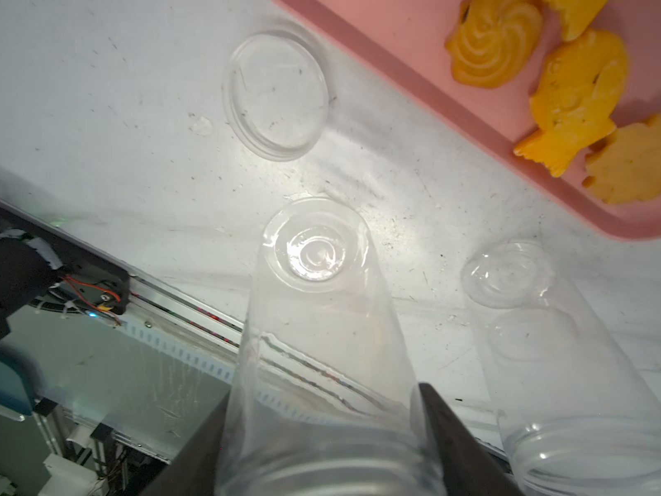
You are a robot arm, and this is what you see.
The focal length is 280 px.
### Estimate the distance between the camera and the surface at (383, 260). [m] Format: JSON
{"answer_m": 0.226}

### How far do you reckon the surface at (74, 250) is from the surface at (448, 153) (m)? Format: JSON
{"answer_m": 0.367}

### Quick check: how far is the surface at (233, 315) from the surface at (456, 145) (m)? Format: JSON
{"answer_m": 0.259}

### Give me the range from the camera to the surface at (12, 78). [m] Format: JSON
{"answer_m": 0.204}

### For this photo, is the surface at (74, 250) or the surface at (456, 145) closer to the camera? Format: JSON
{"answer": "surface at (456, 145)"}

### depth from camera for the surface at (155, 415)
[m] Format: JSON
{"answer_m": 0.510}

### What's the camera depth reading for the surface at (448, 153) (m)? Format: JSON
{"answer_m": 0.173}

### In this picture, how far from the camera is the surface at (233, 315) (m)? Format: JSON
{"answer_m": 0.303}

